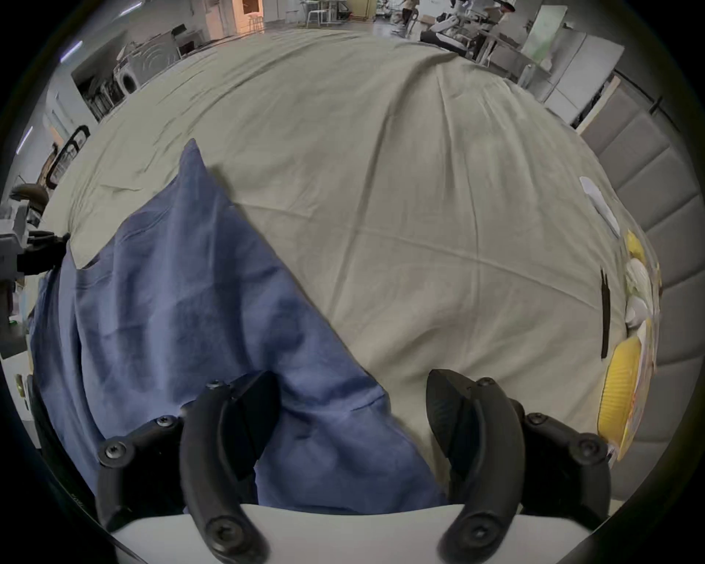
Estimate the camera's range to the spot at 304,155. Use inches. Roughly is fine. 5 in.
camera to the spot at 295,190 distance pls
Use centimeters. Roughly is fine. 11 cm or so.
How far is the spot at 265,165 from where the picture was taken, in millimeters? 117 mm.
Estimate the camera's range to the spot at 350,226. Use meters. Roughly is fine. It's about 0.11 m away.
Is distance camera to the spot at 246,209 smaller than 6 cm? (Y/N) N
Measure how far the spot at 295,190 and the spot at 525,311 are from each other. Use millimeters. 161 mm
